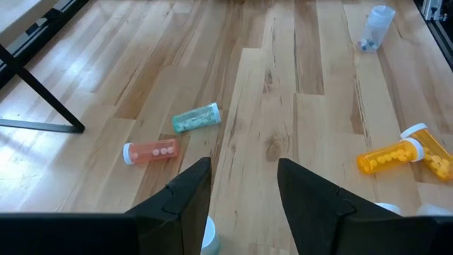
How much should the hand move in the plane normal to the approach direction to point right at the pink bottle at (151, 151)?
10.6 cm left / 6.7 cm down
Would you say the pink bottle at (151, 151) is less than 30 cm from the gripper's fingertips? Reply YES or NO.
YES
